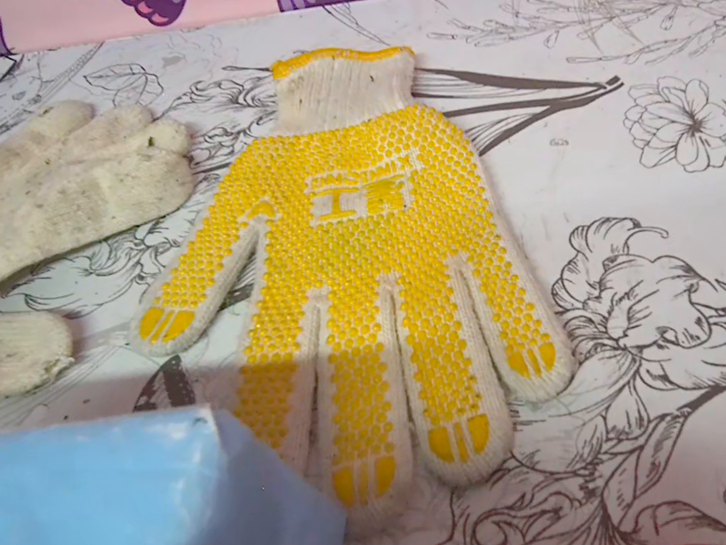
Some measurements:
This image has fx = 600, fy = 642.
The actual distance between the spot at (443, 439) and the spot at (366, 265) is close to 7.8 centimetres.
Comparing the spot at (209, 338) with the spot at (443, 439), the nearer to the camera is the spot at (443, 439).
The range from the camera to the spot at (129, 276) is 28.2 centimetres.
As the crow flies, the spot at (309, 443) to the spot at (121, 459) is 8.8 centimetres.
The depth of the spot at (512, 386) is 19.6 centimetres.
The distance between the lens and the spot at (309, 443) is 20.7 centimetres.
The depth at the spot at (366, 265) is 24.3 centimetres.
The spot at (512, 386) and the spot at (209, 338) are 12.1 centimetres apart.
